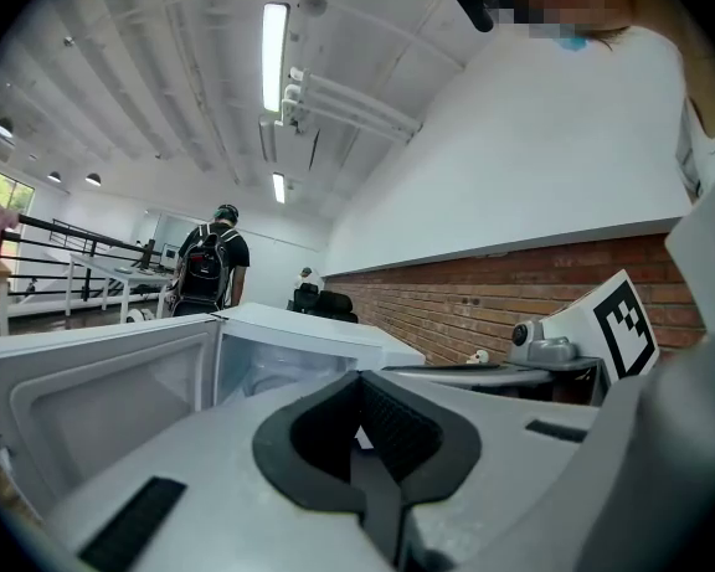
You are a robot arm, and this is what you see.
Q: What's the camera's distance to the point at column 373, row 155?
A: 2.35 metres
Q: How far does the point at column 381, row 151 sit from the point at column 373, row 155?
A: 0.16 metres
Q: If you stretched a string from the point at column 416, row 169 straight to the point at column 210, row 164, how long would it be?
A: 4.88 metres
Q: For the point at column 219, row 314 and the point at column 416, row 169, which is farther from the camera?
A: the point at column 416, row 169
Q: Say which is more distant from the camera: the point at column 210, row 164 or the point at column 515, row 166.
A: the point at column 210, row 164
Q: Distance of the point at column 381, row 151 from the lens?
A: 2.23 metres
